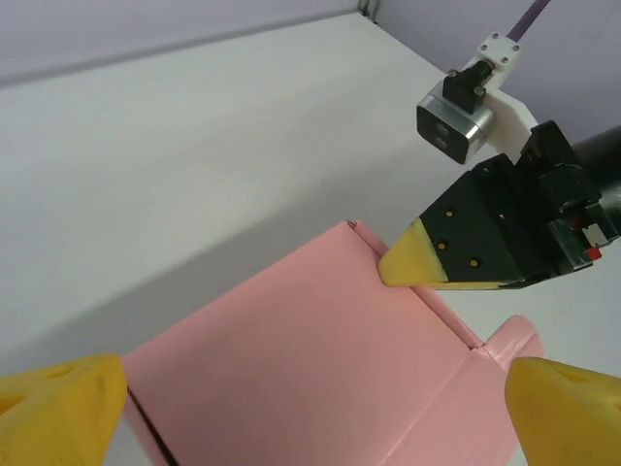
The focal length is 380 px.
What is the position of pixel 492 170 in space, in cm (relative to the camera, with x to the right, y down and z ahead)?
(8.9, -3.0, 18.1)

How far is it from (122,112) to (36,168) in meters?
0.105

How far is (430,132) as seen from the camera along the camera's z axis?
9.23 inches

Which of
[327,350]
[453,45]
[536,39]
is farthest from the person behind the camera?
[453,45]

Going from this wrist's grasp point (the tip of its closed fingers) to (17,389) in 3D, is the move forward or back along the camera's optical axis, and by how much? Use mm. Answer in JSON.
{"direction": "back", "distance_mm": 21}

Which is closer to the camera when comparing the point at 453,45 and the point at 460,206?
the point at 460,206

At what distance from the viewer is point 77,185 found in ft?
1.086

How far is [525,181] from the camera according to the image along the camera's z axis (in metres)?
0.179

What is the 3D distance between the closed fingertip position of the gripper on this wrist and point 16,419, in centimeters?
5.9

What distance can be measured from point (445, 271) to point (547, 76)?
1.697 feet

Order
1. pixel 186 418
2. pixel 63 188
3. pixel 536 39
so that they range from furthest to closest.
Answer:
1. pixel 536 39
2. pixel 63 188
3. pixel 186 418

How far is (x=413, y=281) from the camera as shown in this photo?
19.5 centimetres

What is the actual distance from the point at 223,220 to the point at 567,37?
0.519 metres

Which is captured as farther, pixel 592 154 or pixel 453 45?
pixel 453 45

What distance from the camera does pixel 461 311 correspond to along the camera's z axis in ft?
1.135

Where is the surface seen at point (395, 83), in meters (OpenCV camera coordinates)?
(0.129, -0.220, 0.557)

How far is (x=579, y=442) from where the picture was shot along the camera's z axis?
0.068 meters

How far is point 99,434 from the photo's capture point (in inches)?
3.34

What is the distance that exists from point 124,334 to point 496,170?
25.8cm

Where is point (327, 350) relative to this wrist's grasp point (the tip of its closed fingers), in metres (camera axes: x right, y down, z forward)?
(0.008, 0.025, 0.098)

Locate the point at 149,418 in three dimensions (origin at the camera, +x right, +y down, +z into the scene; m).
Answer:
(-0.066, 0.078, 0.159)

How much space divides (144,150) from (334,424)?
0.311 meters

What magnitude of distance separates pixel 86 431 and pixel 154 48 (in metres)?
0.509

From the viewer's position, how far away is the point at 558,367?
3.21 inches

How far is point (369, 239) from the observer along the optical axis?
23.0cm

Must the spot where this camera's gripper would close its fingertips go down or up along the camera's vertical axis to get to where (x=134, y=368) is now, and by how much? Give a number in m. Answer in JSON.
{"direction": "down", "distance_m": 0.025}

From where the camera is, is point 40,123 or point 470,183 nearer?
point 470,183
